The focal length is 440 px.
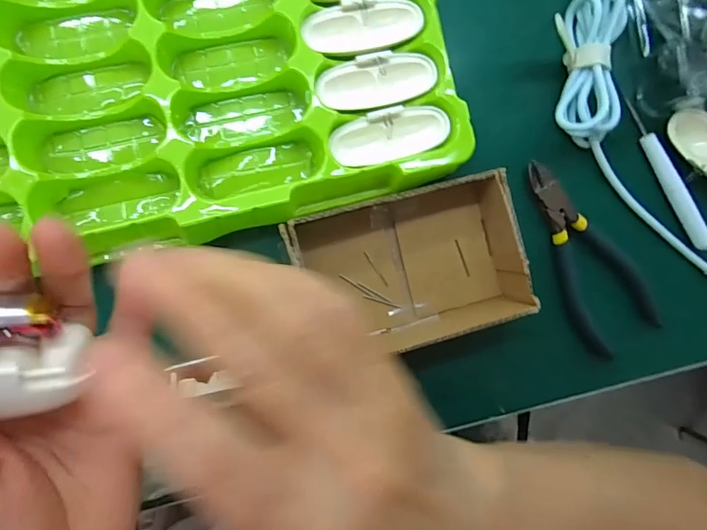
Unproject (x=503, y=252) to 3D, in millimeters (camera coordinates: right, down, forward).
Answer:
(90, -9, 275)

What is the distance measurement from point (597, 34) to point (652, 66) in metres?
0.049

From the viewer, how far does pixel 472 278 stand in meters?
0.274

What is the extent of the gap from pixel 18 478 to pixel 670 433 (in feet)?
4.857

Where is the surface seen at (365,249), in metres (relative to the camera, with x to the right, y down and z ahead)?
(0.007, -0.010, 0.261)

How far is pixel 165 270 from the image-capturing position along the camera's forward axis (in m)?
0.126

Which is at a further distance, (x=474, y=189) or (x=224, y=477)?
(x=474, y=189)

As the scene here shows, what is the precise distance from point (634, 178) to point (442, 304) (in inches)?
5.93

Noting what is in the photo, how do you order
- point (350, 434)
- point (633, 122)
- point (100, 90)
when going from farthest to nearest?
point (633, 122)
point (100, 90)
point (350, 434)

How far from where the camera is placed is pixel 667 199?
0.981ft

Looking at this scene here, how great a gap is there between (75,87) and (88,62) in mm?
16

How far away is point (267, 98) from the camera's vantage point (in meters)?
0.244

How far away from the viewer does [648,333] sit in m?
0.301

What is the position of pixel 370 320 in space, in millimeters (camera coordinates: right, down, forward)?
(9, 32, 264)

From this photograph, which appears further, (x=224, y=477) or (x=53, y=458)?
(x=53, y=458)

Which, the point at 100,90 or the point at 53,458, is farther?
the point at 100,90

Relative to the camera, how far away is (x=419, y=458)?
15.2cm

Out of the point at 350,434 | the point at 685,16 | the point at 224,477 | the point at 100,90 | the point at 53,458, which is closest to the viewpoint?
the point at 224,477

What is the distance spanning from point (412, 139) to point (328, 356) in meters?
0.161

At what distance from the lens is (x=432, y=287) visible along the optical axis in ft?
0.886

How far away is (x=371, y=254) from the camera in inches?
10.31

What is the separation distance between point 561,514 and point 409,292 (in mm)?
123

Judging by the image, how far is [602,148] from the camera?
281 millimetres
